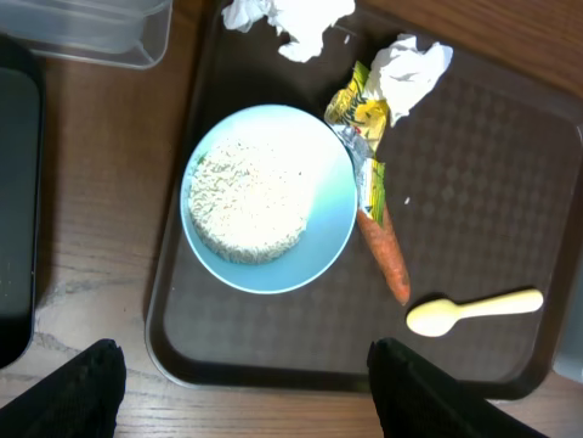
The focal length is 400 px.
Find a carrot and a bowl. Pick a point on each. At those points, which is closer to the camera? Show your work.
Carrot: pixel (388, 247), depth: about 30.9 cm
Bowl: pixel (279, 123), depth: about 26.0 cm
Compare the depths: 26.0 < 30.9
Closer to the camera: bowl
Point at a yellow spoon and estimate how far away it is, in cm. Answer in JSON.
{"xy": [432, 316], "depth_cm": 34.8}
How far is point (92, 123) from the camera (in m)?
0.259
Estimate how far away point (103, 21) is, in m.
0.249
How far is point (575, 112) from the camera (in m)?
0.379
